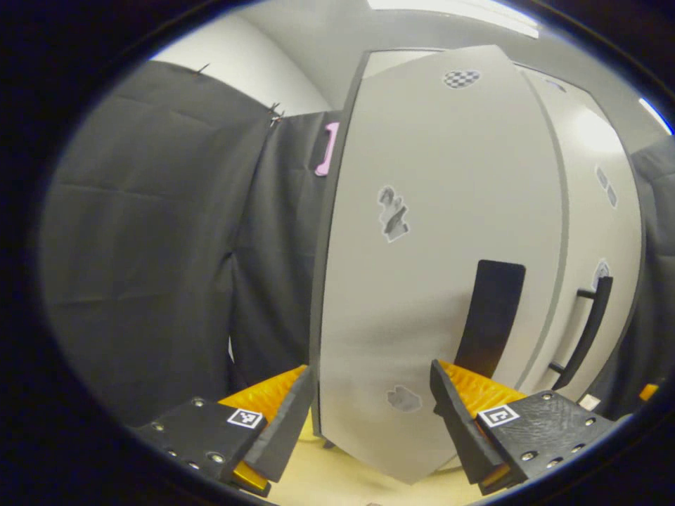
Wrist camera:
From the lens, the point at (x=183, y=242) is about 0.72 meters away.
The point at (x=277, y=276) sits 0.91 meters from the camera.
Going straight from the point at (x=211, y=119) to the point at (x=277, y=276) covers 0.86 meters.
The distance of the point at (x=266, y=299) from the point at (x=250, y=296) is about 0.09 meters.
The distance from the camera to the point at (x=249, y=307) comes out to 0.94 meters.
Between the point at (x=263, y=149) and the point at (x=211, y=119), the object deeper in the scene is the point at (x=263, y=149).
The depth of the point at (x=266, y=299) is 0.92 meters.
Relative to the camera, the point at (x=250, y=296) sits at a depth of 0.94 meters.
